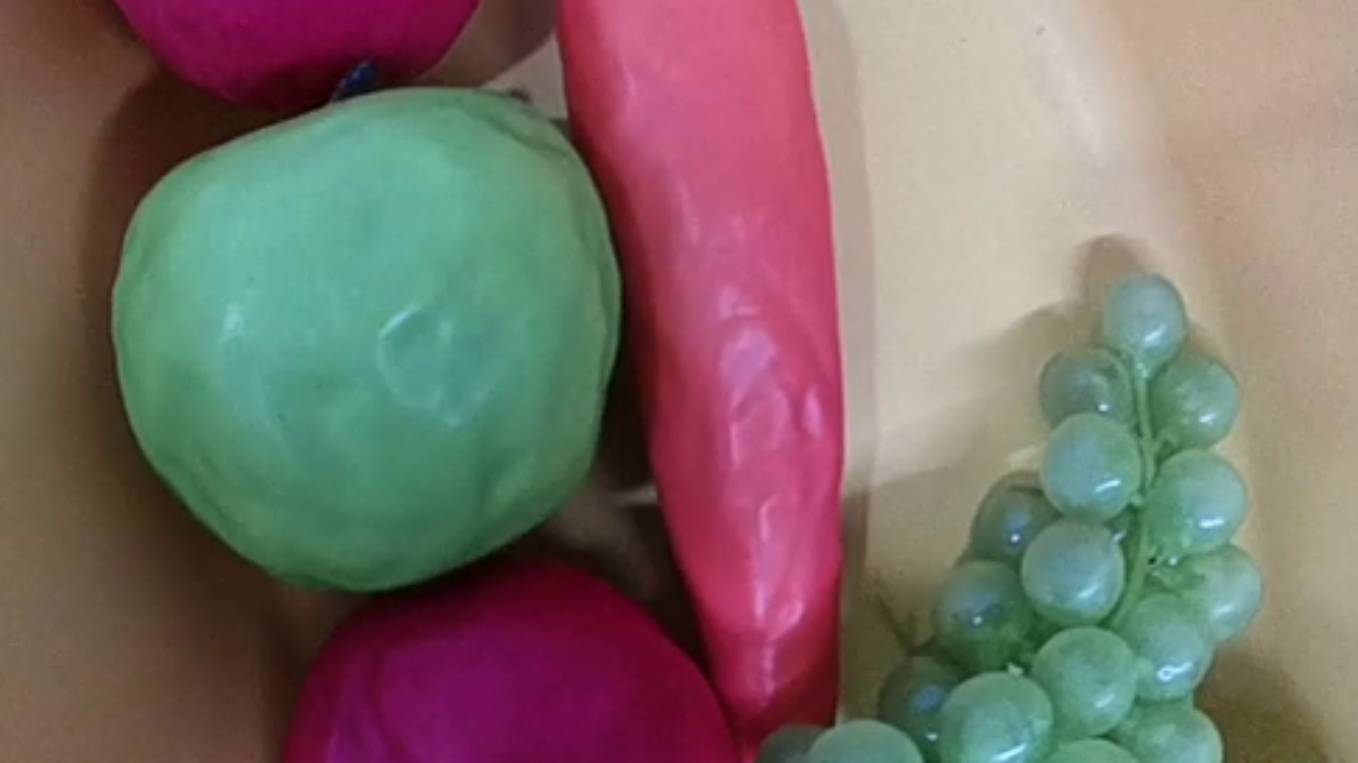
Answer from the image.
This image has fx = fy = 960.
(1) Quick one: is the green fruit under 0.03 meters wide? Return a boolean.
Solution: False
(2) From this vantage point, how far off is the green fruit, in m?
Solution: Roughly 0.112 meters from the viewpoint.
